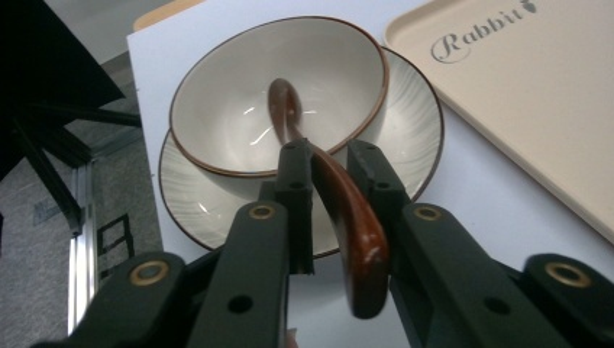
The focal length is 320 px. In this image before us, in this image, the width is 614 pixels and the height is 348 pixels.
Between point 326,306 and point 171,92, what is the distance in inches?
9.68

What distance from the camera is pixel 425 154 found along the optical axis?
177 millimetres

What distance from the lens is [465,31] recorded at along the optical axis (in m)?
0.26

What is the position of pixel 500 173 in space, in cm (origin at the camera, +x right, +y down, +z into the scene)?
(11.5, -0.1, 18.6)

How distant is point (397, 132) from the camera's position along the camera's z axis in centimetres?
20.5

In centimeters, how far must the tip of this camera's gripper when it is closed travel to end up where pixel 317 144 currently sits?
10.3

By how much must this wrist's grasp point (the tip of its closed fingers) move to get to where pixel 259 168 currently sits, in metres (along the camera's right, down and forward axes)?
(-0.035, 0.001, 0.098)

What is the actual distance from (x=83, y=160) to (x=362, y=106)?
1410 mm

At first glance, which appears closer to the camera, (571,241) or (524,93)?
(571,241)

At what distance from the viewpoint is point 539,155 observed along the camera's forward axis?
18.5cm

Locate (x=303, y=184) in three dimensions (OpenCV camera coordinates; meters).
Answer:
(-0.001, 0.003, 0.086)

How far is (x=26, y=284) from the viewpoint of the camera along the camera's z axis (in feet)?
3.25

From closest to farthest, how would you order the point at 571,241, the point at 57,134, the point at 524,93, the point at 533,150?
the point at 571,241 < the point at 533,150 < the point at 524,93 < the point at 57,134

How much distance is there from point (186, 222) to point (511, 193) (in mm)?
186

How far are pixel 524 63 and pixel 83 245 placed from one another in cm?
123.2

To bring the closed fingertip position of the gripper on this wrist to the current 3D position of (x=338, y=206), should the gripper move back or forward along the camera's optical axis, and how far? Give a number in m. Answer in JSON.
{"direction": "back", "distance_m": 0.019}

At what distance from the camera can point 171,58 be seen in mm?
336

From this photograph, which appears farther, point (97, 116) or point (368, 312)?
point (97, 116)

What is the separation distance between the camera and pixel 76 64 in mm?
1067

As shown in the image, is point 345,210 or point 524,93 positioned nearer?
point 345,210

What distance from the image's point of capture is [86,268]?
967 mm

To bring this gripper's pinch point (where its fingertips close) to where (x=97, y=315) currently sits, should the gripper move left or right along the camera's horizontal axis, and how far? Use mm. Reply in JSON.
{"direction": "left", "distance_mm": 39}

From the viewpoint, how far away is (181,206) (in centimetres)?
18.8

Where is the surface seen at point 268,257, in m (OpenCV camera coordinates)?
(-0.008, 0.016, 0.062)

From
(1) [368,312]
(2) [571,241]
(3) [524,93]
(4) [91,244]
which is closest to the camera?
(1) [368,312]

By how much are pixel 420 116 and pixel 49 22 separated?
123.0 cm
